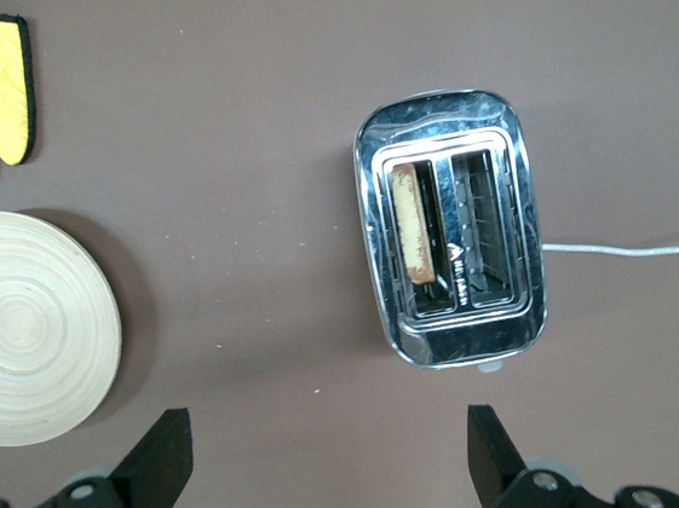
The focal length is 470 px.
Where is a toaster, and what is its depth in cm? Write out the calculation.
Position in the image: (443, 171)
Edges: (431, 93), (470, 364)
Size in pixels = √((470 − 431)² + (364 − 93)²) = 274 px
Physical size ≈ 24.4 cm
Depth = focal length × physical size ÷ size in pixels = 470 × 24.4 ÷ 274 = 41.9 cm
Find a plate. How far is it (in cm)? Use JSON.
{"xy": [45, 312], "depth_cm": 60.6}
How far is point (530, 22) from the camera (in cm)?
57.1
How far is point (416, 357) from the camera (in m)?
0.43
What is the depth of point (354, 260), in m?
0.60
